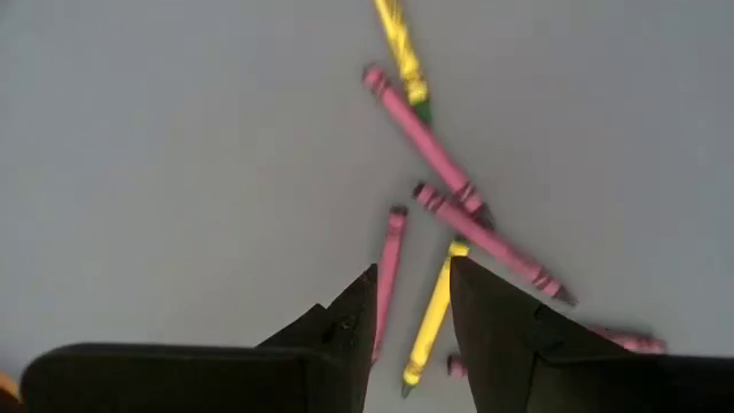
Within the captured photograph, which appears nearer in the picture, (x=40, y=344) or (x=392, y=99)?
(x=392, y=99)

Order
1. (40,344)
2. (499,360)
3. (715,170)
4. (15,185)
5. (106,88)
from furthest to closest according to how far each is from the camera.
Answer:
(40,344)
(15,185)
(106,88)
(715,170)
(499,360)

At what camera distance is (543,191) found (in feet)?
0.56

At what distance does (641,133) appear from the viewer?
0.16m

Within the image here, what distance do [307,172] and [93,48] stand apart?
128mm

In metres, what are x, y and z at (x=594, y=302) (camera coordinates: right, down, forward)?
(0.107, 0.044, 0.176)

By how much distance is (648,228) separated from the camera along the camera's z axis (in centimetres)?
16.6

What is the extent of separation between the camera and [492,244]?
170mm

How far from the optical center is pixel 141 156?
0.644 ft

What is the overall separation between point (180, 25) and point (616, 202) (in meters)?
0.22

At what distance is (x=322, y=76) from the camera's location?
17.4cm

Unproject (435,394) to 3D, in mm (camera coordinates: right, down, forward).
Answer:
(35, 99, 200)

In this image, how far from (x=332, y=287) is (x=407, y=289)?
40mm

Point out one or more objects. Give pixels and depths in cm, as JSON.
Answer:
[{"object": "yellow crayon", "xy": [434, 309], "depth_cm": 18.0}]

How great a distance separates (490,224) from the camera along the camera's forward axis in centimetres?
17.4

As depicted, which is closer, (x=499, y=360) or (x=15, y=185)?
(x=499, y=360)

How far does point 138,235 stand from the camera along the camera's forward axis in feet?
0.68

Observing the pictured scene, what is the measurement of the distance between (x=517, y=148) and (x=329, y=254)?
0.341ft
